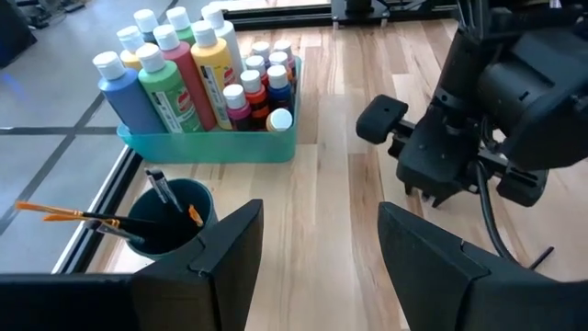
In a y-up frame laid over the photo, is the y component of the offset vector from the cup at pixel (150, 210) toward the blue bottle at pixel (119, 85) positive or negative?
positive

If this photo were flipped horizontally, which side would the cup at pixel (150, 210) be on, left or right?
right

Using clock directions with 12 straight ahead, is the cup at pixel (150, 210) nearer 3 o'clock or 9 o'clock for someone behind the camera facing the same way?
9 o'clock

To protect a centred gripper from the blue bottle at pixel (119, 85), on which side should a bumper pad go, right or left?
left

